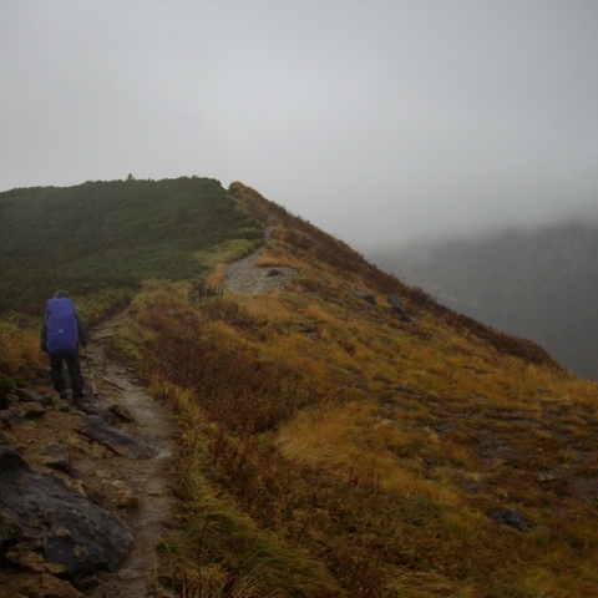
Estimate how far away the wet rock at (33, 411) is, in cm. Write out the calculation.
Edge pixels: (21, 410), (45, 410)
Actual span ≈ 33.8 cm
Span in pixels = 45 - 21 = 24 px
Focal length ≈ 460 px
Distance = focal length × actual span / span in pixels = 460 × 33.8 / 24 = 647.8 cm
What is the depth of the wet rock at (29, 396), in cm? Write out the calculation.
Edge pixels: (15, 393), (39, 396)
Actual span ≈ 36.3 cm
Span in pixels = √((39 - 15)² + (396 - 393)²) = 24 px
Distance = focal length × actual span / span in pixels = 460 × 36.3 / 24 = 695.8 cm
